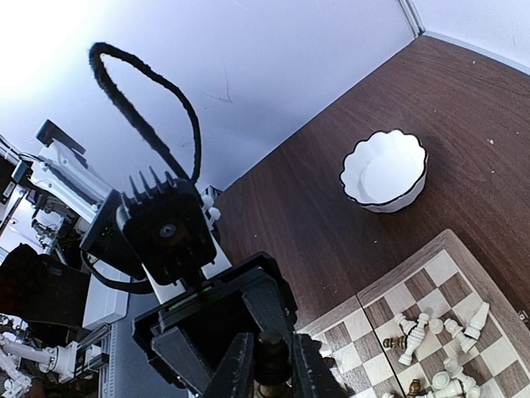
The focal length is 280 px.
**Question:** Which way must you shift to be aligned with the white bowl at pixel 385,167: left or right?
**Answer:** With respect to the fingers, the white bowl at pixel 385,167 is located on the right.

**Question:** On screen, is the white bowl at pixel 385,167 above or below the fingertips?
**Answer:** In the frame, the white bowl at pixel 385,167 is above the fingertips.

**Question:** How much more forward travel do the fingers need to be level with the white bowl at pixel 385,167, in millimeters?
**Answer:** The white bowl at pixel 385,167 lies ahead of the gripper tips, along the gripper axis, by 345 millimeters.

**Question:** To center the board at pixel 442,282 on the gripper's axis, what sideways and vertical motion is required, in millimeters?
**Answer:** To center the board at pixel 442,282 on the tool axis, the gripper moves 193 millimeters to the right and 107 millimeters down.

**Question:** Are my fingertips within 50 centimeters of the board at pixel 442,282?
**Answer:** Yes

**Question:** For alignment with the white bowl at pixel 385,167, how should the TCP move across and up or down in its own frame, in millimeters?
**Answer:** The in-plane displacement from the gripper axis to the white bowl at pixel 385,167 amounts to 184 millimeters to the right and 41 millimeters down.

